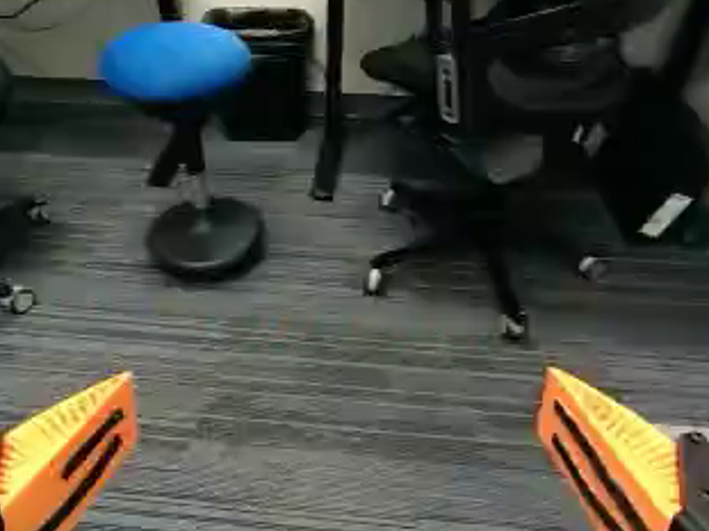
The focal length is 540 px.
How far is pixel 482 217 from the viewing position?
149.6 centimetres

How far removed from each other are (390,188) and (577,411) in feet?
5.101

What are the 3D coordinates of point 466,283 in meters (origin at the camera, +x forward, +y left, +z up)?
(1.467, -0.296, -0.046)

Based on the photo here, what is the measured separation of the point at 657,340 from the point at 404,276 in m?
0.630

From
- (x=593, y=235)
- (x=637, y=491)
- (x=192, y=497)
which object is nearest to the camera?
(x=637, y=491)

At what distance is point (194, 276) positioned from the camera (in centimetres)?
143.7

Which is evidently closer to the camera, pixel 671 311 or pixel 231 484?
pixel 231 484

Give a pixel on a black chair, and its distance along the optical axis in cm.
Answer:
[489,39], 95.0 cm

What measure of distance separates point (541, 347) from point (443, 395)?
0.290 metres

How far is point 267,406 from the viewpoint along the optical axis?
44.99 inches

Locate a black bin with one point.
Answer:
(265, 71)

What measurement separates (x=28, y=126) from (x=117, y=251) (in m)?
0.922

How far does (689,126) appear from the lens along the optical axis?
63.58 inches

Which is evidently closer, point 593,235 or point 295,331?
point 295,331

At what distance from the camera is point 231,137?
2015mm

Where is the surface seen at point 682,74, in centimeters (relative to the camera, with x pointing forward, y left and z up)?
(178.1, -104.6, 61.6)

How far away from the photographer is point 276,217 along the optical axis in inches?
64.86

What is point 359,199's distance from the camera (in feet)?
5.710

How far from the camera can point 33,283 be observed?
1388 millimetres
